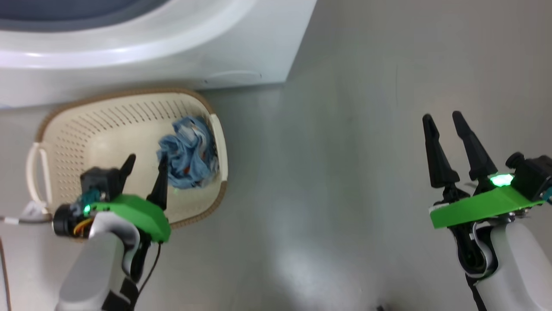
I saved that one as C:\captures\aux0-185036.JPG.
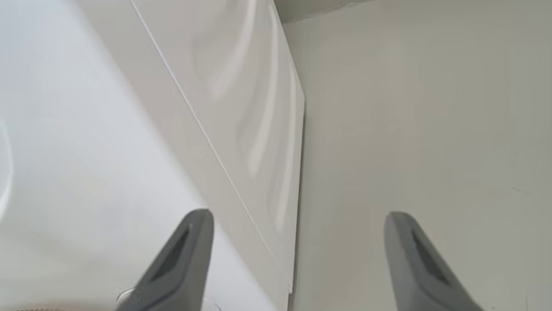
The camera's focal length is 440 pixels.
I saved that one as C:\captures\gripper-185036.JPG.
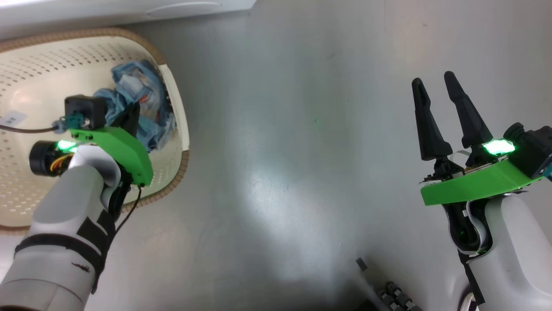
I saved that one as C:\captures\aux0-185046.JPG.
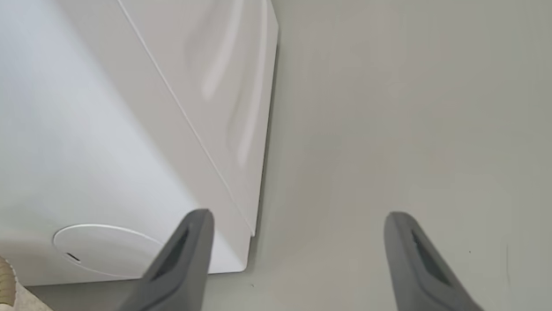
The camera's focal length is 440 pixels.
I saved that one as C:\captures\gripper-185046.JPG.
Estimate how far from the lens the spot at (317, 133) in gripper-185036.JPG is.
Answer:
Roughly 27 inches from the viewpoint.
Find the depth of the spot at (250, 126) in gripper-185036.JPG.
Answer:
Around 17 inches.
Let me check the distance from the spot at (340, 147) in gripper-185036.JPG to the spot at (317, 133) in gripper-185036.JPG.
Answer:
roughly 2 inches
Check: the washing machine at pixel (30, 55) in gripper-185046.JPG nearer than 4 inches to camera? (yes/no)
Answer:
No.
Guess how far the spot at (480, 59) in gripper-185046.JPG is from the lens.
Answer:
21 inches or so.
